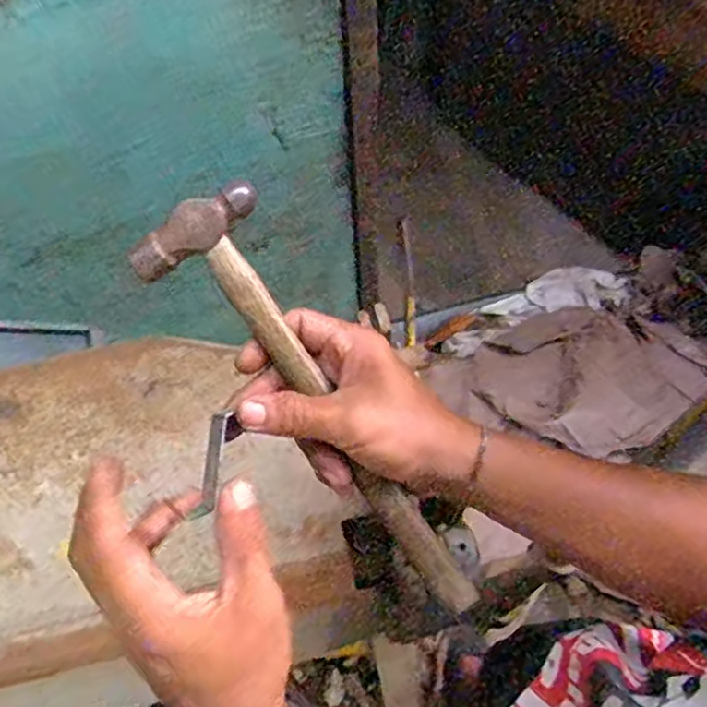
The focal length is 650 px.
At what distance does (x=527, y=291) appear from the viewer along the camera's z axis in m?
1.644

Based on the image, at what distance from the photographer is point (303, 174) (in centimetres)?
104.9

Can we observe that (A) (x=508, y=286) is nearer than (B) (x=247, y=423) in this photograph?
No

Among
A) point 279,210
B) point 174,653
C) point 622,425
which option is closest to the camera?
point 174,653

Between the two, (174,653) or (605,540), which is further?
(605,540)

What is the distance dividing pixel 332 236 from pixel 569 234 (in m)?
0.765

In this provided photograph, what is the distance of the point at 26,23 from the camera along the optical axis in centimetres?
76.4

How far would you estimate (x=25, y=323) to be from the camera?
1.172m

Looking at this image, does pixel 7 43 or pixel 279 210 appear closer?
pixel 7 43

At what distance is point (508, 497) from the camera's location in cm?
37.8

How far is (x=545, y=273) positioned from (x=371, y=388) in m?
1.394

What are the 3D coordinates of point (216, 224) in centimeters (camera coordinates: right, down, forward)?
(-7.7, -7.2, 36.4)

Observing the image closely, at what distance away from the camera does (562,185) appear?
161.5 centimetres

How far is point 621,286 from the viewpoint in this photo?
1.620 meters

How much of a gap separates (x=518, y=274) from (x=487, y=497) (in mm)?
1356

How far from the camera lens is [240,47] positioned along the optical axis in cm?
85.8

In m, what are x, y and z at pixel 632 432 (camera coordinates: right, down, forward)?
(0.578, 0.163, 1.347)

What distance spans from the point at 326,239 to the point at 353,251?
0.282 feet

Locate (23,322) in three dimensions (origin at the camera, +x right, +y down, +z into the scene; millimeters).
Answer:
(-594, -56, 1172)

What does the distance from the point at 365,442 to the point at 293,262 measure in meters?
0.845

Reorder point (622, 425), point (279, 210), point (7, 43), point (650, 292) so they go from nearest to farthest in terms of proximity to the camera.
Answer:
point (7, 43), point (279, 210), point (622, 425), point (650, 292)

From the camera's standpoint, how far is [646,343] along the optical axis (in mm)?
1483

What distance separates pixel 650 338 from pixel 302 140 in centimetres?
95.0
